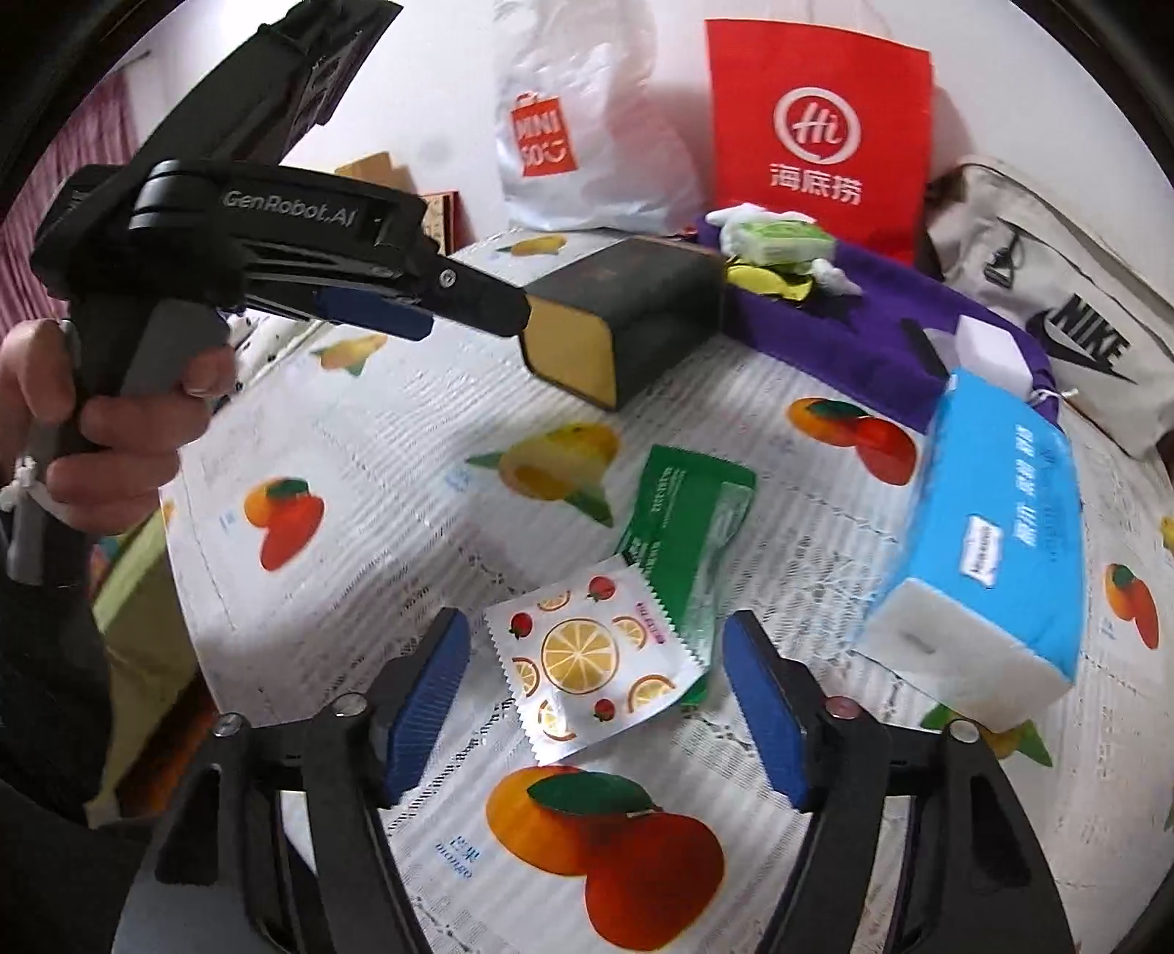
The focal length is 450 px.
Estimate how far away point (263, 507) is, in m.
0.232
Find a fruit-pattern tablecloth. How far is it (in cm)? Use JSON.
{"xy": [441, 456], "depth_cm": 24.1}
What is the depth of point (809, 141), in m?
0.302
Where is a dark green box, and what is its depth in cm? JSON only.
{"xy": [624, 323], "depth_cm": 21.4}
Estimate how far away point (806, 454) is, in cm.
22.2
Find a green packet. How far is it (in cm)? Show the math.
Location: (687, 525)
Edges: (620, 540), (719, 565)
Apparent span = √((719 − 620)² + (565 − 540)²) = 102 px
True span ≈ 4.2 cm
Depth = focal length × true span / apparent span = 450 × 4.2 / 102 = 18.5 cm
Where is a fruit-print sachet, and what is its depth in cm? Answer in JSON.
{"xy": [595, 657], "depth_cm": 14.9}
